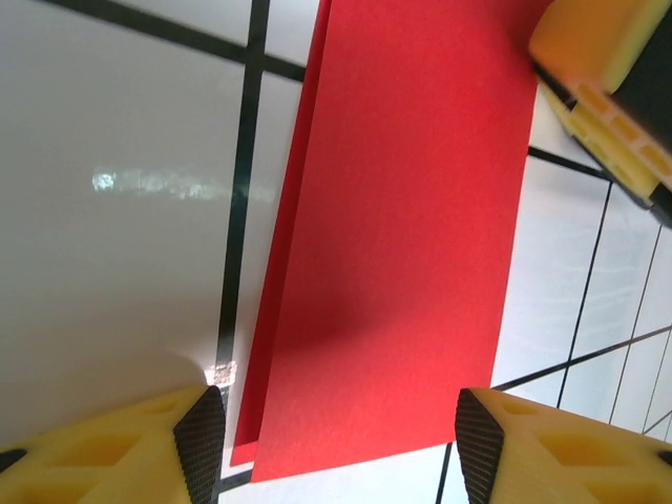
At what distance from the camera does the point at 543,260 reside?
0.181 metres

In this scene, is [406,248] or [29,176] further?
[406,248]

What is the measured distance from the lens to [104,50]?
2.74 inches

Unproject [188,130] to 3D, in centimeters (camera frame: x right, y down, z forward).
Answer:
(-2.8, -2.4, 8.0)

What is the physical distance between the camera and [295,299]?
0.340 feet

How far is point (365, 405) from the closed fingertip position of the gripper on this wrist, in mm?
37

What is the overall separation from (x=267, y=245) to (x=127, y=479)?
0.053 metres

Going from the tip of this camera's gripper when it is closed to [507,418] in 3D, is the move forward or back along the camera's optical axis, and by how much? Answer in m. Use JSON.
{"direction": "back", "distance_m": 0.020}

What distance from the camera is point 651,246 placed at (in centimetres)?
27.0

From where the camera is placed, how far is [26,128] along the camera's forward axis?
0.215ft

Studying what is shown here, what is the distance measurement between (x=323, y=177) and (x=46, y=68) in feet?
0.189

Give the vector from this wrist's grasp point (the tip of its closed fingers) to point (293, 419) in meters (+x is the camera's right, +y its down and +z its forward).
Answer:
(-0.012, 0.010, 0.017)

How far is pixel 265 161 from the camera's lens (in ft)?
0.301

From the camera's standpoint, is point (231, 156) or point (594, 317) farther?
point (594, 317)

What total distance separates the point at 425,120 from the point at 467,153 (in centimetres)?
2.3

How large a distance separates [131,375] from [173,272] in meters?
0.022

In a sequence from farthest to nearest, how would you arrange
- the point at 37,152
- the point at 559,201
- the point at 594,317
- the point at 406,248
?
the point at 594,317 > the point at 559,201 > the point at 406,248 > the point at 37,152

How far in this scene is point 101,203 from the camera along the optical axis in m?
0.074

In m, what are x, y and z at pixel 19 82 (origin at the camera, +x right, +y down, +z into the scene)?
(-0.049, -0.027, 0.064)

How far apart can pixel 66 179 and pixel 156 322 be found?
0.032 metres

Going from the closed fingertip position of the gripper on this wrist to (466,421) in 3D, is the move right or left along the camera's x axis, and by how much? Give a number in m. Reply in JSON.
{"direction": "right", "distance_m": 0.027}

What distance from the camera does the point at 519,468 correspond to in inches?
2.52

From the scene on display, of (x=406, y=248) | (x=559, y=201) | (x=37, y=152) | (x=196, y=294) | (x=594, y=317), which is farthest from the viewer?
(x=594, y=317)

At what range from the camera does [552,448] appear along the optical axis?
70 millimetres

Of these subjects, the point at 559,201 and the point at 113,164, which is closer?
the point at 113,164

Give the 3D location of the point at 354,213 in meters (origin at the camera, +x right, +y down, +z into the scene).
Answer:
(0.005, -0.011, 0.110)

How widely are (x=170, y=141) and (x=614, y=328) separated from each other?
0.283 metres
